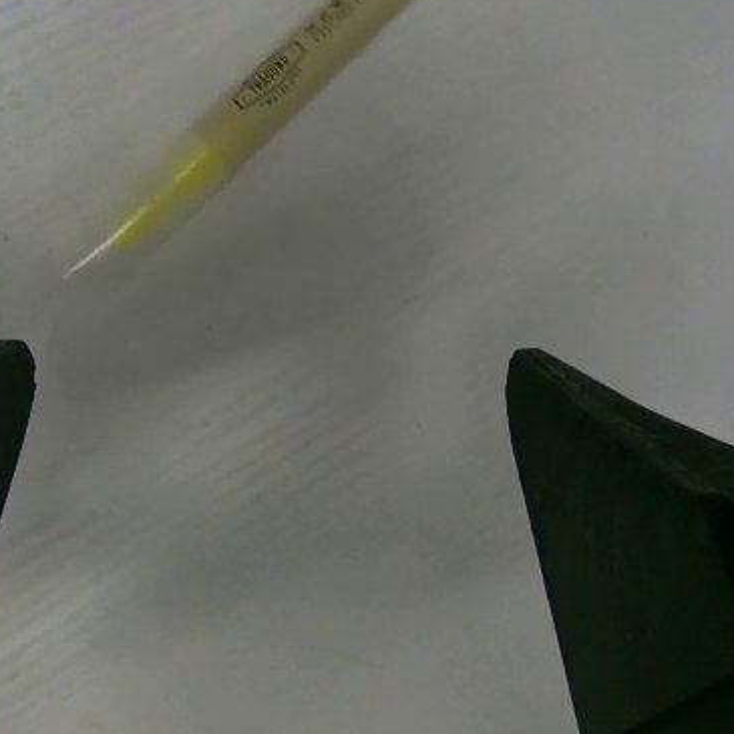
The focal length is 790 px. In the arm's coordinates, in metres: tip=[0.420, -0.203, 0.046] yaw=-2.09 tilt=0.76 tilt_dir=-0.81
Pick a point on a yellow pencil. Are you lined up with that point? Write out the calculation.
Yellow pencil: at (332, 41)
Where the gripper would land, going straight down: (241, 333)
Offset right in the picture ~ 0.017 m
Offset up in the picture ~ 0.061 m
Picture right, in the arm's axes = (cos(yaw), sin(yaw)) = (cos(-2.09), sin(-2.09)) = (-0.496, -0.868)
Picture up, in the arm's axes = (-sin(yaw), cos(yaw)) = (0.868, -0.496)
Move = offset right * picture right + offset up * picture up = 0.017 * (-0.496, -0.868) + 0.061 * (0.868, -0.496) = (0.045, -0.045) m
Goal = tip + move = (0.420, -0.203) + (0.045, -0.045) = (0.465, -0.248) m
Length of the move = sqrt(0.045**2 + (-0.045)**2) = 0.064 m
Lined up (within 0.02 m)? 0.064 >= 0.02, so no
